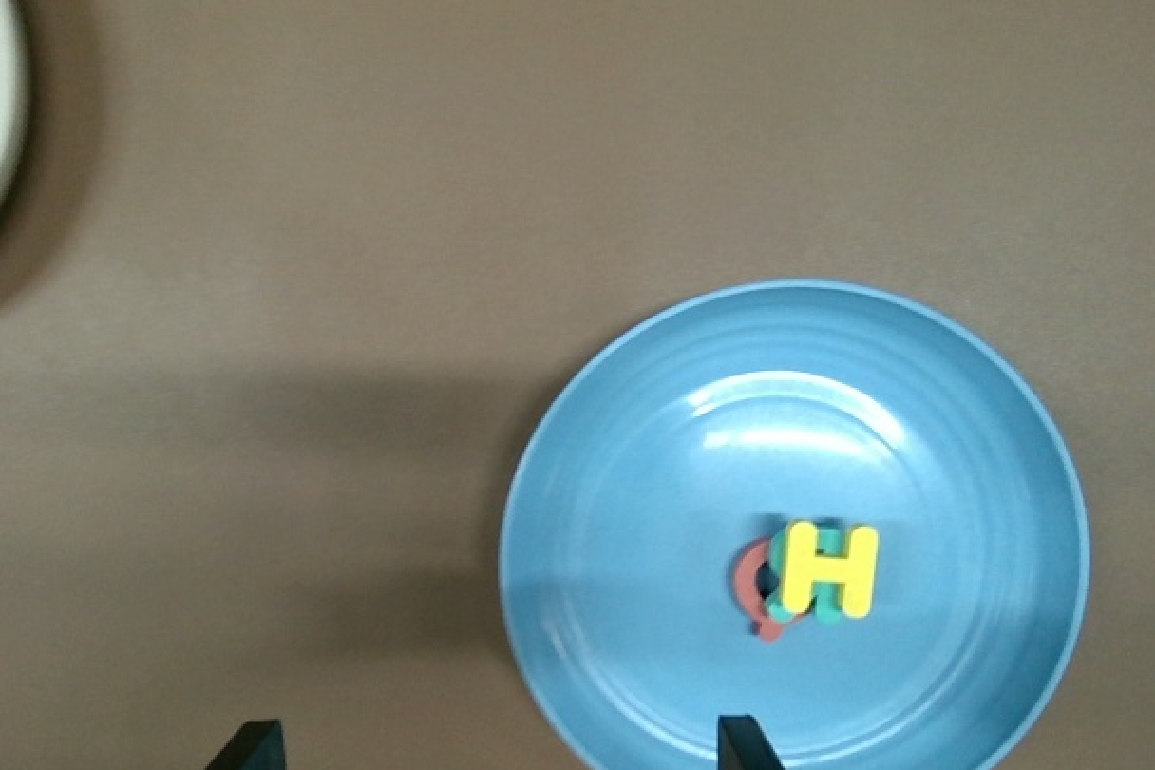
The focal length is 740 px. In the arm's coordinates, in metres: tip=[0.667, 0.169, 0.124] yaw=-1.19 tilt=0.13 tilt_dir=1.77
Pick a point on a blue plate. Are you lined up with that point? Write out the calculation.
Blue plate: at (965, 440)
Spot straight below the gripper: (555, 595)
Offset right in the picture ≈ 0.145 m
Offset up in the picture ≈ 0.055 m
Picture right, in the arm's axes = (cos(yaw), sin(yaw)) = (cos(-1.19), sin(-1.19)) = (0.372, -0.928)
Picture up, in the arm's axes = (-sin(yaw), cos(yaw)) = (0.928, 0.372)
Move = offset right × picture right + offset up × picture up = 0.145 × (0.372, -0.928) + 0.055 × (0.928, 0.372) = (0.105, -0.114) m
New position = tip + move = (0.667, 0.169) + (0.105, -0.114) = (0.772, 0.055) m
Distance to move = √(0.105² + (-0.114)²) = 0.155 m
Lined up (within 0.02 m)? 0.155 ≥ 0.02, so no
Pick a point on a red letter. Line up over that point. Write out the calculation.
Red letter: at (751, 594)
Spot straight below the gripper: (555, 595)
Offset right in the picture ≈ 0.071 m
Offset up in the picture ≈ 0.000 m
Picture right, in the arm's axes = (cos(yaw), sin(yaw)) = (cos(-1.19), sin(-1.19)) = (0.372, -0.928)
Picture up, in the arm's axes = (-sin(yaw), cos(yaw)) = (0.928, 0.372)
Move = offset right × picture right + offset up × picture up = 0.071 × (0.372, -0.928) + 0.000 × (0.928, 0.372) = (0.026, -0.066) m
New position = tip + move = (0.667, 0.169) + (0.026, -0.066) = (0.693, 0.103) m
Distance to move = √(0.026² + (-0.066)²) = 0.071 m
Lined up before moving (within 0.02 m)? 0.071 ≥ 0.02, so no
